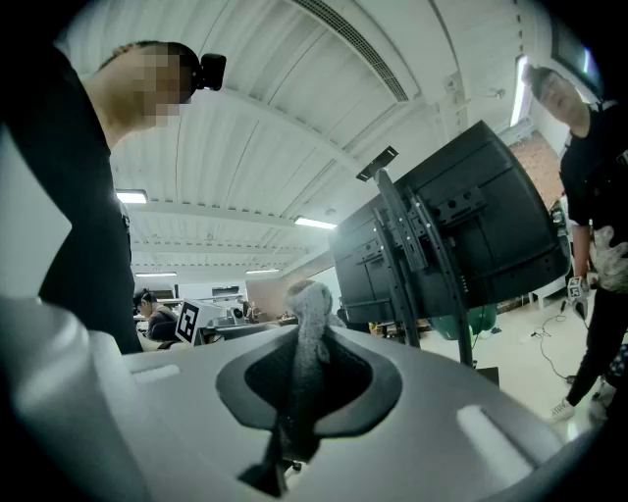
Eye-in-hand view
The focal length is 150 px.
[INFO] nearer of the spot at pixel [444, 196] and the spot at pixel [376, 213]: the spot at pixel [444, 196]
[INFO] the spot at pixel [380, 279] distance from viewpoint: 2.6 feet
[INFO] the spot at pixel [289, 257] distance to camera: 16.5 feet
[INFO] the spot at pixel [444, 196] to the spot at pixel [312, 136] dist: 4.6 feet
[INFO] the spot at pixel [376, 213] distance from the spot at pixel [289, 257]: 14.6 feet
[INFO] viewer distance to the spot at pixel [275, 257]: 16.0 feet
